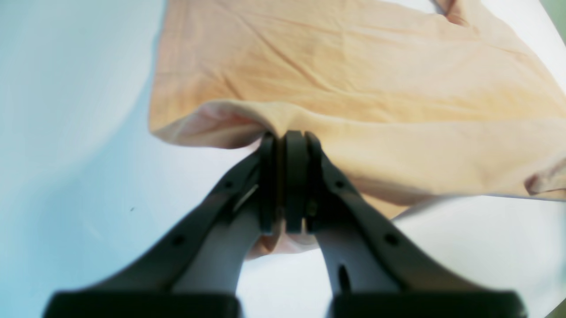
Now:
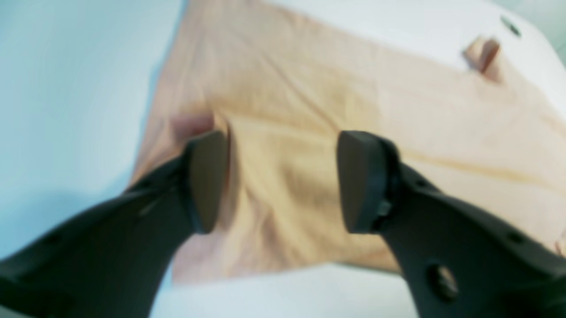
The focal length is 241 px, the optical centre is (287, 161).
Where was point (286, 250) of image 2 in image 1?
hidden
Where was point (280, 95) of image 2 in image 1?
[258, 52]
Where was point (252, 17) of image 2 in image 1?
out of view
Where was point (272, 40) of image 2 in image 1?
[248, 3]
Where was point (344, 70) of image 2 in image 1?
[313, 25]
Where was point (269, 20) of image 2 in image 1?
out of view
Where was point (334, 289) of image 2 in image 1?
hidden
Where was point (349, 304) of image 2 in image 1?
hidden
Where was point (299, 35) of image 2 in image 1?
out of view
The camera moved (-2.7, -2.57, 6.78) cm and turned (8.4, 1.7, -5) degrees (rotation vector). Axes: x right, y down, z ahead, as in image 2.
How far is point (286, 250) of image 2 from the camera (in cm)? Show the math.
Match in image 1: hidden, so can't triangulate
Depth: about 17.5 cm
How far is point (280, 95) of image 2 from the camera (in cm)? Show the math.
Match in image 1: (258, 52)
Lens distortion: small
With the camera's turn undone = (258, 52) rotated by (-8.4, -1.7, 5) degrees = (260, 90)
Parallax in x = 260 - 280 = -20 px
Pixels from centre = 260 - 287 = -27 px
Depth = (focal length * move right - pixels from centre * move ahead) / parallax = (241 * (-2.7) - (-27) * 6.78) / (-20) = (-650.7 - (-183.06)) / (-20) = -467.64 / (-20) = 23.4 cm
